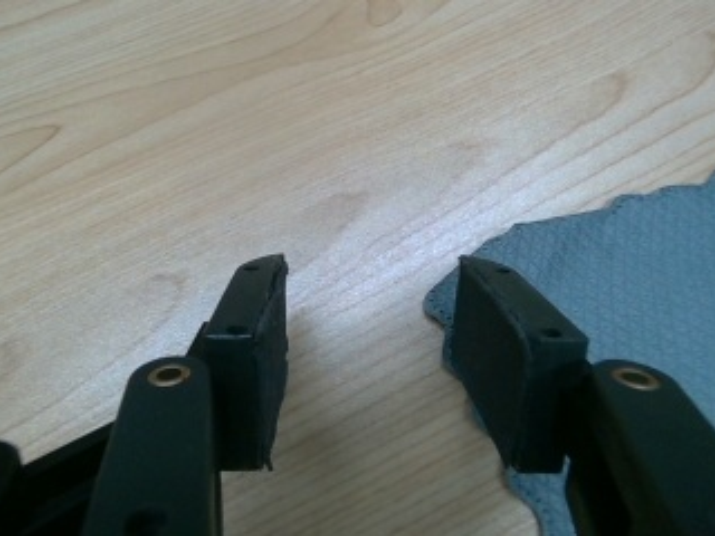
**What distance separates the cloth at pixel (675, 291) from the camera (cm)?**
about 11.8 cm

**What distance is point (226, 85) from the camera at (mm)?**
about 141 mm

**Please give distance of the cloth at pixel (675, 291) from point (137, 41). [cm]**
about 16.6 cm

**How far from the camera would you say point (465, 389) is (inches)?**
about 4.2 in

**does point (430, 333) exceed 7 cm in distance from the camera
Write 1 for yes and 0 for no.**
1

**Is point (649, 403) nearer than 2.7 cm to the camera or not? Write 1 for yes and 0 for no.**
0

